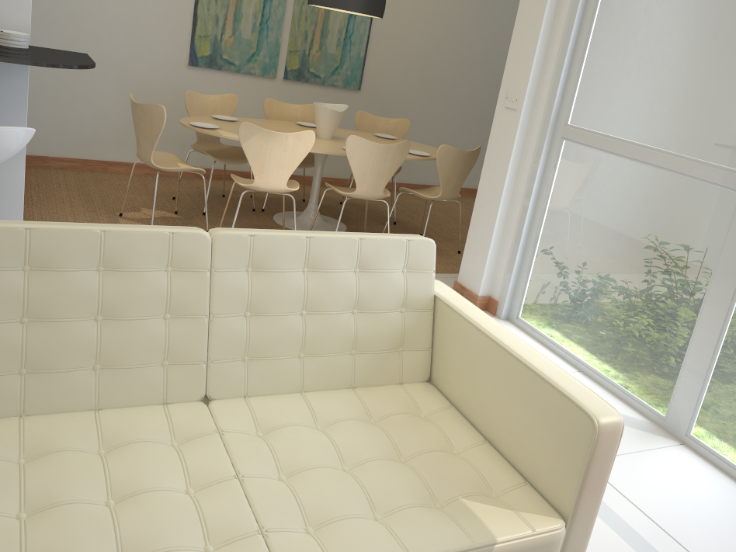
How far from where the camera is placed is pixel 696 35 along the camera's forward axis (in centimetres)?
317

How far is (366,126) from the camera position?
6.29m

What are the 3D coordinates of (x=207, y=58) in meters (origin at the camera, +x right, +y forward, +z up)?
(-1.45, 6.13, 1.96)

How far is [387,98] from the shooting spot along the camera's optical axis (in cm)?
706

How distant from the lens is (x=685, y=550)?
2.52 m

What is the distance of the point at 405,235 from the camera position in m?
2.36

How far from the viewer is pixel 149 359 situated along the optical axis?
1962 millimetres

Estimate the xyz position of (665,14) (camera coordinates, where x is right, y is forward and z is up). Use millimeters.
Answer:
(1472, 3312, 1292)

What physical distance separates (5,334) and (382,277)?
3.63 ft

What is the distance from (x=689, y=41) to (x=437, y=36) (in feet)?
13.7

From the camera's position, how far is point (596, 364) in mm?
3750

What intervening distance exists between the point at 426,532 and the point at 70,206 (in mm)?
4200

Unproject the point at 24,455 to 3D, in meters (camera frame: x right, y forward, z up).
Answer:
(-0.84, 1.72, -0.44)

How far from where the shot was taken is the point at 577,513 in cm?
182

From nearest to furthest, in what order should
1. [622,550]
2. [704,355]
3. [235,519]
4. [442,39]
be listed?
[235,519], [622,550], [704,355], [442,39]

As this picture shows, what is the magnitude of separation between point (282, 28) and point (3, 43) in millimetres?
3509

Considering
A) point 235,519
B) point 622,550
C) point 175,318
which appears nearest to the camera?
point 235,519

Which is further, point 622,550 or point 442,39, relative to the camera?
point 442,39

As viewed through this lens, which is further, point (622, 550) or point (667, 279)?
point (667, 279)

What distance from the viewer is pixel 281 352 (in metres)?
2.14

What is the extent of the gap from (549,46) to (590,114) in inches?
20.2

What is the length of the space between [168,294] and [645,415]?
2533 mm

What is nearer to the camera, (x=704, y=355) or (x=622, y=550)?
(x=622, y=550)
